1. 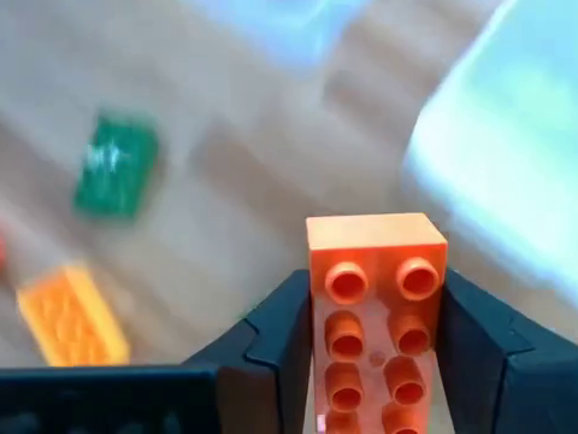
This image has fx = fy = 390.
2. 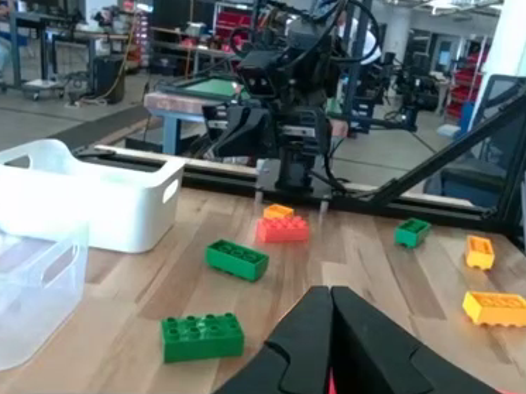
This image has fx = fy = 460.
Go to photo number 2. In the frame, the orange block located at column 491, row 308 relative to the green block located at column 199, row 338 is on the right.
